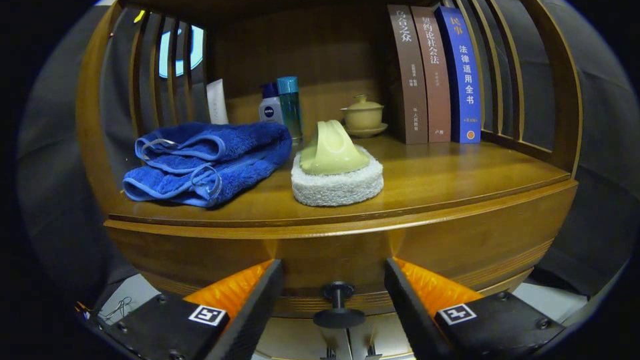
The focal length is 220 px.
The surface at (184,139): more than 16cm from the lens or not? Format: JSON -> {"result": true}
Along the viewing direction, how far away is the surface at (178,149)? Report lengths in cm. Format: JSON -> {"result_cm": 20.8}
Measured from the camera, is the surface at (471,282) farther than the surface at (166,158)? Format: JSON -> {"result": false}
